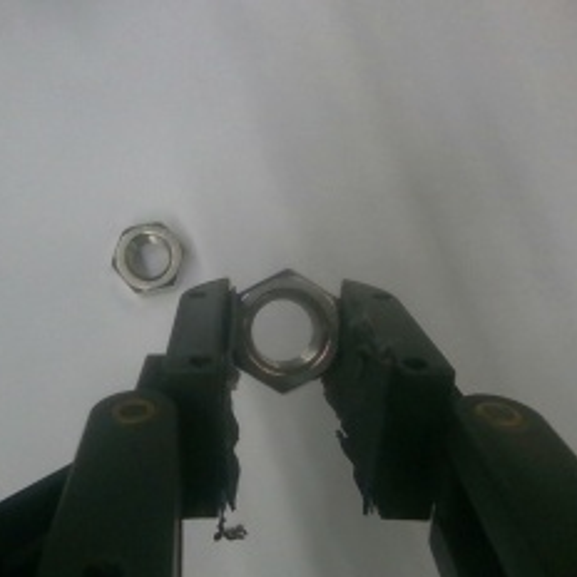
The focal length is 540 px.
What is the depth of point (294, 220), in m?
0.182
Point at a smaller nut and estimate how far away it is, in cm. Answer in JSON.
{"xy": [147, 235], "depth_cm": 17.4}
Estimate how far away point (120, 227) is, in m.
0.181
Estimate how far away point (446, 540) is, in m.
0.072
